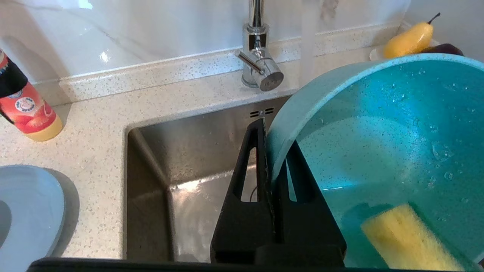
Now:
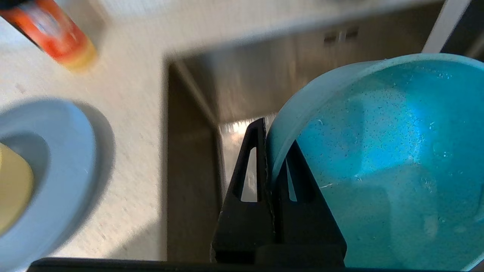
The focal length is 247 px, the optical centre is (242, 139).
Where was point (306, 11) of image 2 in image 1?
[235, 95]
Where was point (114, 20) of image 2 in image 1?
[79, 98]
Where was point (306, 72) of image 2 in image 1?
[240, 138]
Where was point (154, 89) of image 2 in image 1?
[116, 154]
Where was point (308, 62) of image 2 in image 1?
[240, 130]
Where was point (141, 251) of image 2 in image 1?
out of view
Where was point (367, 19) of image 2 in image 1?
[277, 101]
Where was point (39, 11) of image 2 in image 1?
[19, 94]
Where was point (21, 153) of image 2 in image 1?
out of view
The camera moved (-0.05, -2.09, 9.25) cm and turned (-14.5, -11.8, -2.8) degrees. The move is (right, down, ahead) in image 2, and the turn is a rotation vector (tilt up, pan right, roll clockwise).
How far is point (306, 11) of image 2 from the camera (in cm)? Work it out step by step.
Match in image 1: (235, 95)
Lens distortion: small
Without the rotation = (235, 95) rotated by (14.5, 11.8, 2.8) degrees = (292, 25)
Shift in x = 292 − 306 = -14 px
Pixels from centre = 292 − 242 = 50 px
Depth = (focal length × move right − pixels from centre × move ahead) ÷ shift = (247 × (-0.05) − 50 × 9.25) ÷ (-14) = (-12.35 − 462.5) ÷ (-14) = -474.85 ÷ (-14) = 33.9 cm
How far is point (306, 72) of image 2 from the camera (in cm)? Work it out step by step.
Match in image 1: (240, 138)
Lens distortion: small
Without the rotation = (240, 138) rotated by (14.5, 11.8, 2.8) degrees = (294, 74)
Shift in x = 294 − 306 = -12 px
Pixels from centre = 294 − 242 = 52 px
Depth = (focal length × move right − pixels from centre × move ahead) ÷ shift = (247 × (-0.05) − 52 × 9.25) ÷ (-12) = (-12.35 − 481) ÷ (-12) = -493.35 ÷ (-12) = 41.1 cm
